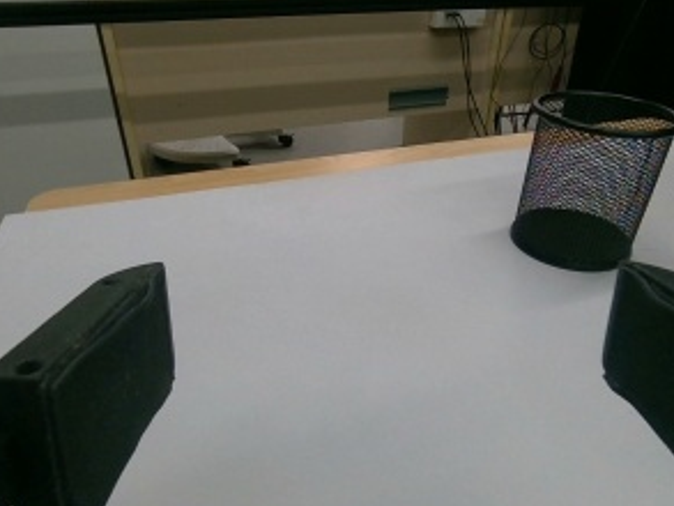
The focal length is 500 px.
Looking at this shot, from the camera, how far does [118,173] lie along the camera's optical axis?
138.2 centimetres

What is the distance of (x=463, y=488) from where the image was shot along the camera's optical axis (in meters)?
0.199

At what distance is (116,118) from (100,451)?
55.51 inches

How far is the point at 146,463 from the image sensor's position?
8.16 inches

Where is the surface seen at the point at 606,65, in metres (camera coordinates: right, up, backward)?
(0.768, 0.536, -1.423)

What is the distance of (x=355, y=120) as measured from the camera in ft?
5.225

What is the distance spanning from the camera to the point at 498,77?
1.656 m

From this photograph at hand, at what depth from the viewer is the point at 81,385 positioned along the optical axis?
0.064 m

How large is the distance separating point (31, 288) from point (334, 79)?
1319 millimetres

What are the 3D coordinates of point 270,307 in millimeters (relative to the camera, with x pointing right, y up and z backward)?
(-40, -32, -299)

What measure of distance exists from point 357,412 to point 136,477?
0.098 metres

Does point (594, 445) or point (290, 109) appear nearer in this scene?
point (594, 445)

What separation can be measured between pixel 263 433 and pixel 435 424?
0.078 meters

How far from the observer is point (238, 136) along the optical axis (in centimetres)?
228.5

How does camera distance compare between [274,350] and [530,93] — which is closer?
[274,350]

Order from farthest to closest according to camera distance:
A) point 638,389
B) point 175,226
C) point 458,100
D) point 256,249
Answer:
point 458,100
point 175,226
point 256,249
point 638,389

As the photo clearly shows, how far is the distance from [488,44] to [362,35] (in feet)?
1.424

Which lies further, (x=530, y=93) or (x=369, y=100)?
(x=530, y=93)

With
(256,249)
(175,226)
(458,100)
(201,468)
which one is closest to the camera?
(201,468)

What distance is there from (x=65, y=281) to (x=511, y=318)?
278mm

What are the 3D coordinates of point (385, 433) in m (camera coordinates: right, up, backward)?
(0.021, -0.080, -0.222)

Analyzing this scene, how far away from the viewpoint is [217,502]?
19.4 centimetres

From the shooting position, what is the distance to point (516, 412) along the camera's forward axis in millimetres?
232
